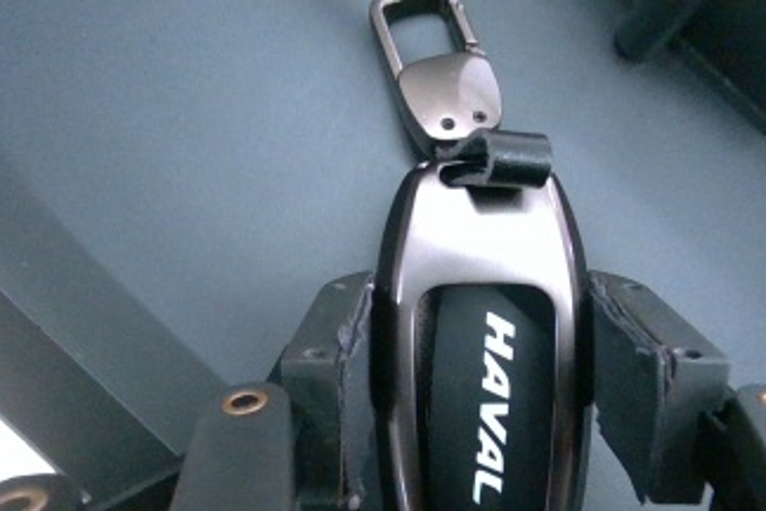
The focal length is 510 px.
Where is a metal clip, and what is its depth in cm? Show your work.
Position in the image: (450, 88)
Endpoints: (395, 80), (481, 52)
Size in the image = sqrt((481 - 395)^2 + (80 - 52)^2) = 90 px
Actual size ≈ 2.1 cm
Depth = focal length * actual size / size in the image = 510 * 2.1 / 90 = 11.9 cm
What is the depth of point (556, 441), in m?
0.084
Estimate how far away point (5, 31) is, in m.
0.112
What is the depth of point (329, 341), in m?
0.072
